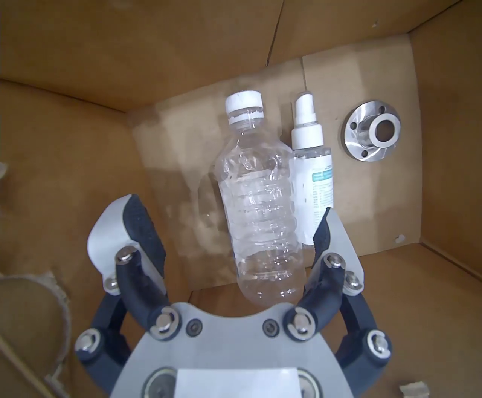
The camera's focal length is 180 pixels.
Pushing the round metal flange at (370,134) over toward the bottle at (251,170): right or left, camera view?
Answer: Left
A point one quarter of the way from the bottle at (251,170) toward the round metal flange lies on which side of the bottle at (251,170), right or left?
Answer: Right
